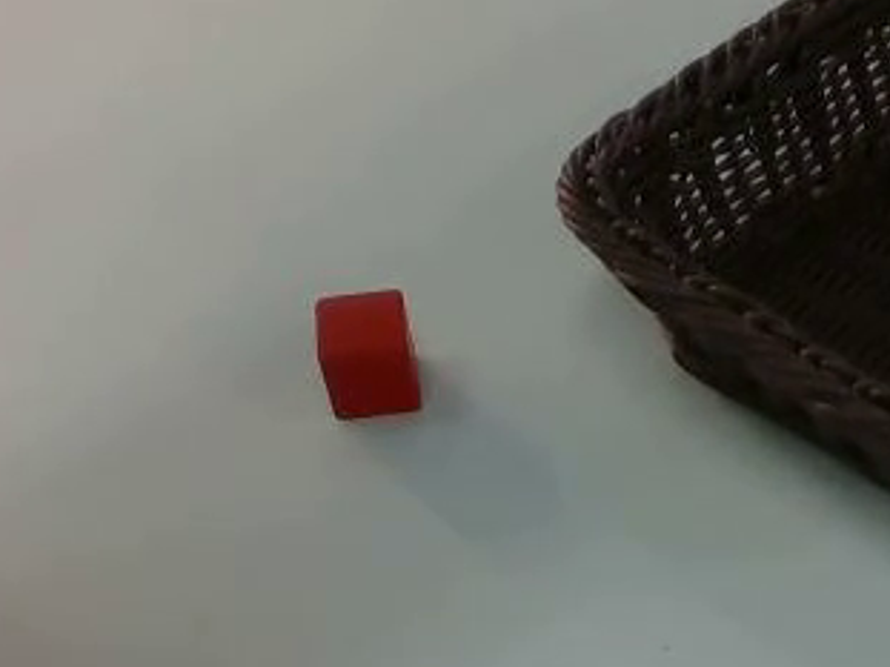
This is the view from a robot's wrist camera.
Question: Measure the width of the red block from the image. Roughly is fine. Spell it out.
Answer: thirty millimetres

Question: how far the red block seen at (x=362, y=330) from the basket seen at (x=865, y=221)
Roughly is fine. Spell it out.
Answer: one hundred eighty-five millimetres

Question: How far into the scene is the red block, counting from the camera? Roughly is fine. Spell it out.
Answer: five hundred seventy-six millimetres

